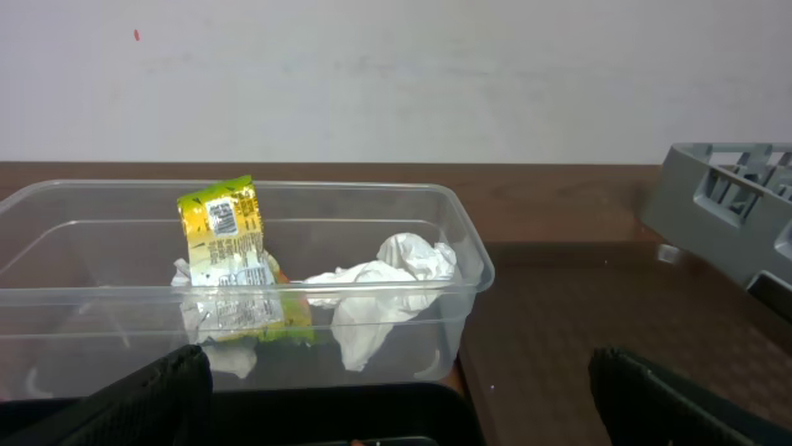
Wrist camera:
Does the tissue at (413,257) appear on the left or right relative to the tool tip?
right
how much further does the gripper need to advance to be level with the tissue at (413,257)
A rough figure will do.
about 8 inches
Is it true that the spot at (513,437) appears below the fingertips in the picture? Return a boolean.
true
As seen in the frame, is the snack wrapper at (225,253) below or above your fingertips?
above
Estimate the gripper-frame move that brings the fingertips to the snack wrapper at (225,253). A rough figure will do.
left: 5 inches; down: 3 inches; forward: 7 inches
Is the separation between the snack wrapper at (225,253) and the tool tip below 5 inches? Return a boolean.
false
